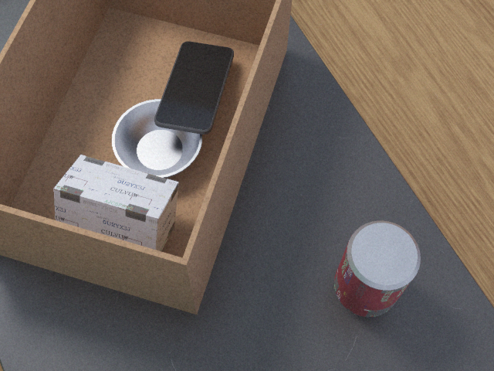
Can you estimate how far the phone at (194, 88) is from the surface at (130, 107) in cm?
Around 9.4 cm
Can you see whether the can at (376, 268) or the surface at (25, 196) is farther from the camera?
The surface at (25, 196)
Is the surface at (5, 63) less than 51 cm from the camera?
No
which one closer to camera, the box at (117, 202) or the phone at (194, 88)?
The box
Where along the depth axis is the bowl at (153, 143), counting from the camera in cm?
Around 85.1 cm
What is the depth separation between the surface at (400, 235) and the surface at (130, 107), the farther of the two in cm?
Around 18.7 cm
